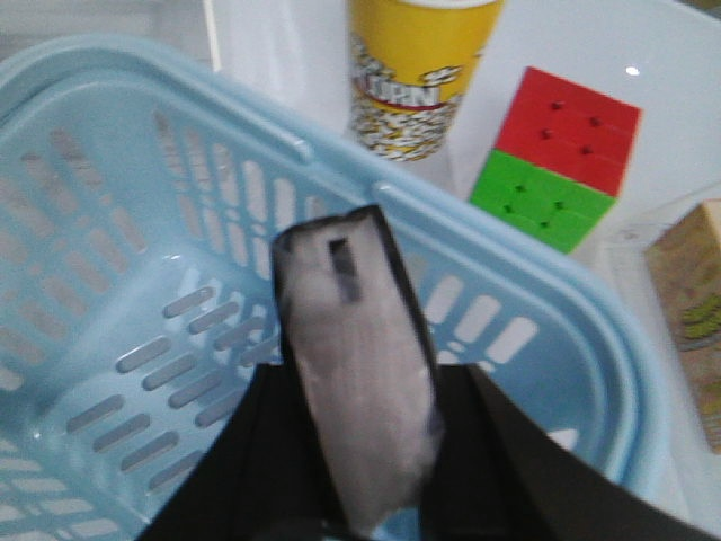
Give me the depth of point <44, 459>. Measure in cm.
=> 33.8
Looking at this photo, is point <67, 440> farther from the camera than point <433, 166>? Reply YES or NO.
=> NO.
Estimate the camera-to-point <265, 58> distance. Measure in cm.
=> 51.5
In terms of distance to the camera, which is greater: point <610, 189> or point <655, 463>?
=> point <610, 189>
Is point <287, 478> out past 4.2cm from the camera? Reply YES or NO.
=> YES.
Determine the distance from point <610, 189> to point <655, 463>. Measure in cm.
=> 21.5
